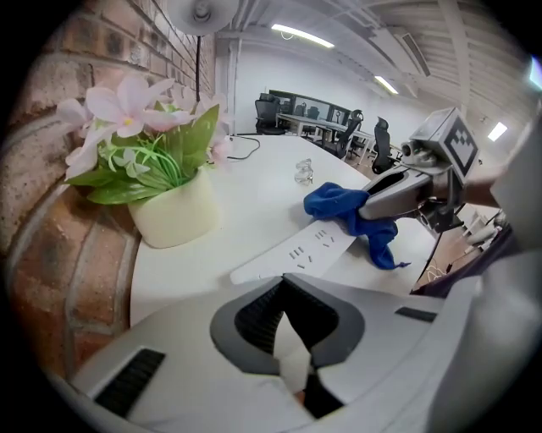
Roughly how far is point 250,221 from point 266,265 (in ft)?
0.278

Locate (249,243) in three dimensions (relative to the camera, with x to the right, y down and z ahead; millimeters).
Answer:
(-43, 44, 167)

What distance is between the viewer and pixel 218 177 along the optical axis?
27.6 centimetres

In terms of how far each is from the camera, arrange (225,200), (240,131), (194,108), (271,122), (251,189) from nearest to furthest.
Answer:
(194,108), (225,200), (251,189), (271,122), (240,131)

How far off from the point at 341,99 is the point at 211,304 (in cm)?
490.2

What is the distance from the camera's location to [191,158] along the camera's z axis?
12.5cm

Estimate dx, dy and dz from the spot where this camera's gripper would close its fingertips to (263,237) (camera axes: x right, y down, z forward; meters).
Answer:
(-0.032, -0.017, 0.069)

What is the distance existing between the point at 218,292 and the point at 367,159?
425.5 cm

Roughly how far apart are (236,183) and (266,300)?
0.788 feet

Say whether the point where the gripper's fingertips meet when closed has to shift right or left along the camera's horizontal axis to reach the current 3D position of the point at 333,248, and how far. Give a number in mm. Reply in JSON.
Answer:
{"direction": "right", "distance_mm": 53}

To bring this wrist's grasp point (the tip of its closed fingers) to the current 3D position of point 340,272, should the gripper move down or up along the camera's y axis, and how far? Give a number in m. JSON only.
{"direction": "down", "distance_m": 0.027}

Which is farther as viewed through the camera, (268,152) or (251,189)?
(268,152)

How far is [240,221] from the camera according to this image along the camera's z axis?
19.2 centimetres

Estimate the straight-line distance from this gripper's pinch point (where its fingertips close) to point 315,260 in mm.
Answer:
34

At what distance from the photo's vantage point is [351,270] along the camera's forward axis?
0.501 ft

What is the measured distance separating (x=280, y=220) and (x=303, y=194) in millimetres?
93

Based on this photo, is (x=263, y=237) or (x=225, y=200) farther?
(x=225, y=200)

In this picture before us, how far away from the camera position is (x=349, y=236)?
0.156 m

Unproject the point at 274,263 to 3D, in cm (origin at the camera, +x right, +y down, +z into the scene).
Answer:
(-0.6, 5.6, 13.0)

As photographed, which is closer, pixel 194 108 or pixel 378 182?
pixel 194 108

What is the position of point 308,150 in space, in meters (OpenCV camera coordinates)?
(0.117, -0.257, 0.505)

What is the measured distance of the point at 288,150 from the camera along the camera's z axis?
477 millimetres

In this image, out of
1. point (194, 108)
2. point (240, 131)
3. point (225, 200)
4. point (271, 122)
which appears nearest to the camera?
point (194, 108)

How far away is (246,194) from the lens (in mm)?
243

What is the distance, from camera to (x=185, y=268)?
127 millimetres

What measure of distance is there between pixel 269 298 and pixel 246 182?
0.241 metres

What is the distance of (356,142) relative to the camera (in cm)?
267.1
